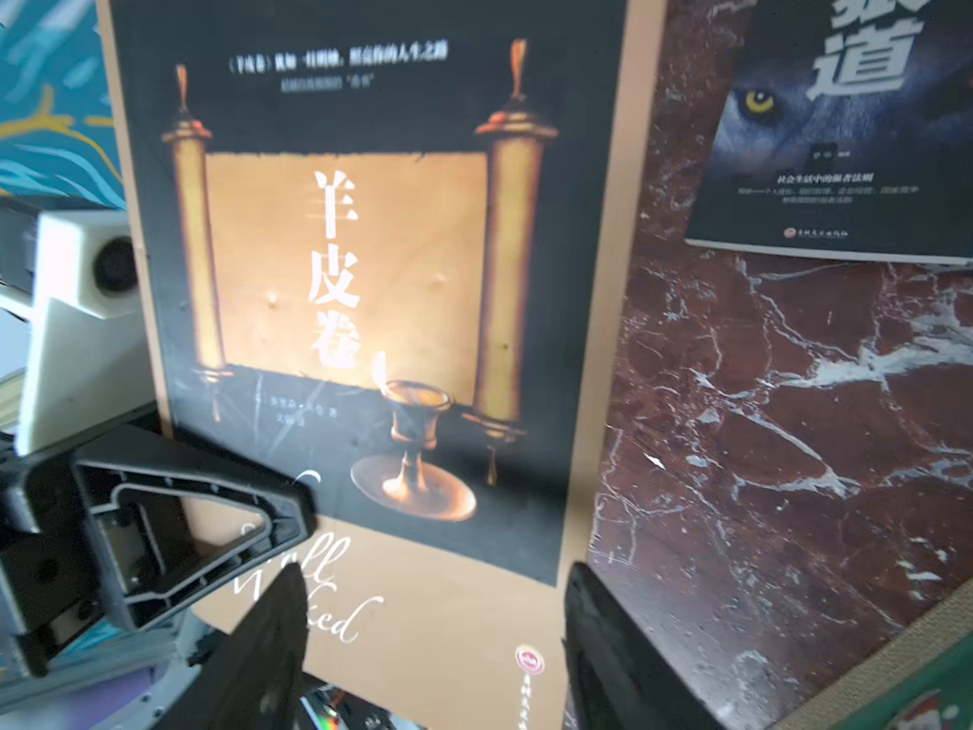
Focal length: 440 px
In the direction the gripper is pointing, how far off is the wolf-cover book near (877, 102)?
24.8 cm.
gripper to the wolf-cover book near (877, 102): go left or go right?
Right.
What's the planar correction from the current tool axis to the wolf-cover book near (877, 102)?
28.1 cm to the right, 8.8 cm up.
